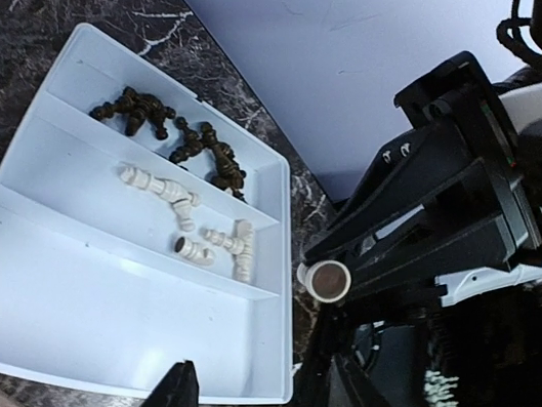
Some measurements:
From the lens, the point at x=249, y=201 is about 0.39m away.
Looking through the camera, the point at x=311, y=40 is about 0.49m away.
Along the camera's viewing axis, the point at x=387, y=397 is 0.50m out.
